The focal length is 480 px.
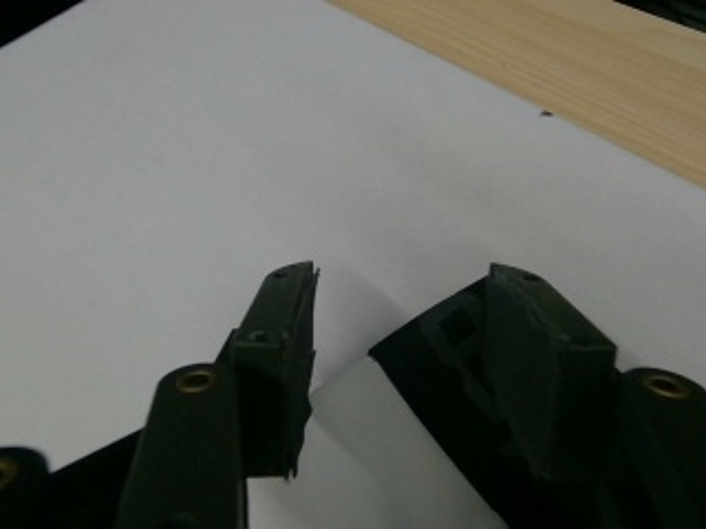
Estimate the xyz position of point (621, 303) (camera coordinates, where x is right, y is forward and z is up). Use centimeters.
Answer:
(6.5, 11.6, -0.9)

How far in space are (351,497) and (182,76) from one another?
0.532 ft

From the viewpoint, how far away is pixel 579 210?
0.13m

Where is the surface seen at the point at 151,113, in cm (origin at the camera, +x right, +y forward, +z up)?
(-7.4, 17.6, 5.6)

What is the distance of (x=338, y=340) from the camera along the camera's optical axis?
0.12m

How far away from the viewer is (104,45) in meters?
0.20

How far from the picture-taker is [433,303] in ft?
0.40

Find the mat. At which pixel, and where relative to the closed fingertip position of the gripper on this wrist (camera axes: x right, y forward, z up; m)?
(658, 100), offset (0.105, 0.065, 0.068)

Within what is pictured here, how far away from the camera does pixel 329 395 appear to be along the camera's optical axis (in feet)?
0.37

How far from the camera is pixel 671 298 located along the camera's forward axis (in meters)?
0.12

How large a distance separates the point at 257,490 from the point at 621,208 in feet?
0.38

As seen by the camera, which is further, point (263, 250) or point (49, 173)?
point (49, 173)

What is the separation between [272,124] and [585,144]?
0.329 ft

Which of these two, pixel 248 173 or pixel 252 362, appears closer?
pixel 252 362

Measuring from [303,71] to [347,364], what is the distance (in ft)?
0.38

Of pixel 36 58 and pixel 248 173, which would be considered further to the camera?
pixel 36 58

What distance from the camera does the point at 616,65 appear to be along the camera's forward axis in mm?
190

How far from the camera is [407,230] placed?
0.14 meters
